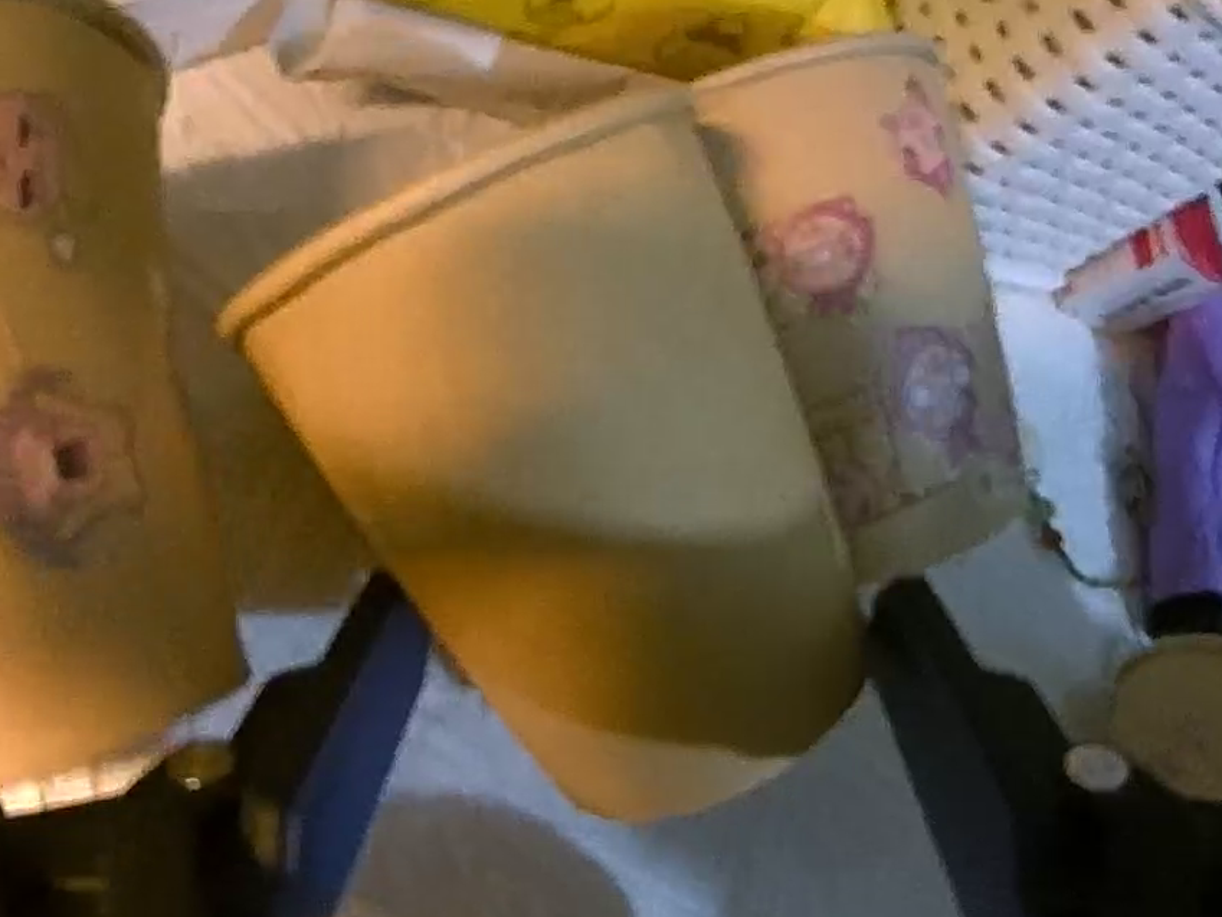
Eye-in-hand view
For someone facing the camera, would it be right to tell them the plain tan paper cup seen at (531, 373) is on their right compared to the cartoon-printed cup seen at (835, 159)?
yes
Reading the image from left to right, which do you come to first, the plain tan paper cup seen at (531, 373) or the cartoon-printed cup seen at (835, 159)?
the plain tan paper cup
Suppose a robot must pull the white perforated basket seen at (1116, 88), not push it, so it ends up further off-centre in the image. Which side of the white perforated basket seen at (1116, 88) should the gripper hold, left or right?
right
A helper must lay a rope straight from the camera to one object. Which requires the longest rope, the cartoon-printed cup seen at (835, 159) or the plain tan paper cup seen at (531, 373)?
the cartoon-printed cup
